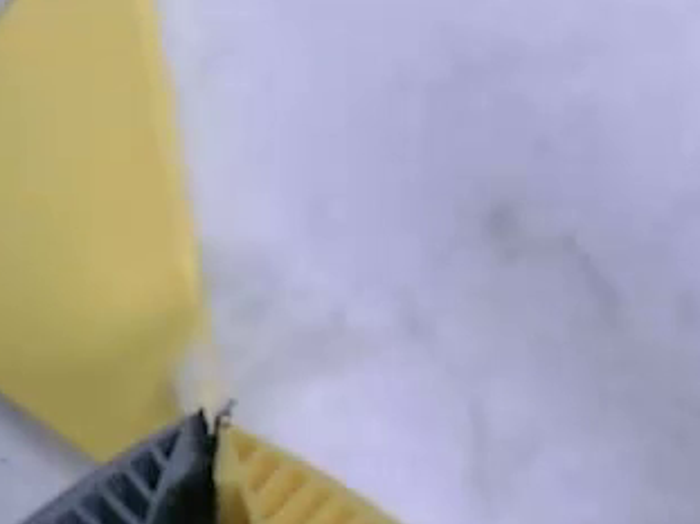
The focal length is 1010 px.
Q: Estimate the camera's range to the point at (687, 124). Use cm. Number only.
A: 14.7
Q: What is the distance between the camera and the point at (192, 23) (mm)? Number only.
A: 140
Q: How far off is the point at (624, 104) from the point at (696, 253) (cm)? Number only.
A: 2.4
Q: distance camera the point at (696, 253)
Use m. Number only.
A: 0.149
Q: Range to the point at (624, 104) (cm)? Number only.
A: 14.6
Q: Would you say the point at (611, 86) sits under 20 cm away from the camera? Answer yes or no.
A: Yes.
